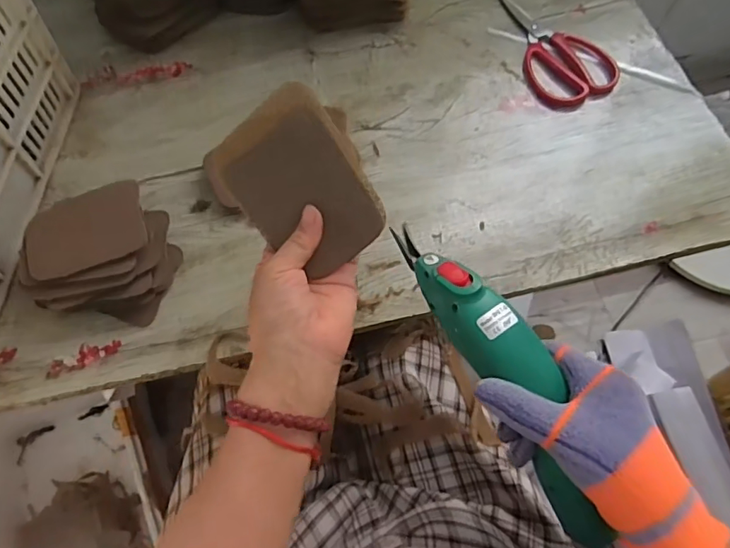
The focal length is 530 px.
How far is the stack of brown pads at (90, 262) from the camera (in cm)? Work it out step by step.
Edges: (20, 255), (183, 255)
Real size ≈ 15.2 cm
Size in the image = 183 - 20 = 163 px
Distance from the camera = focal length · real size / size in the image = 530 · 15.2 / 163 = 49.4 cm
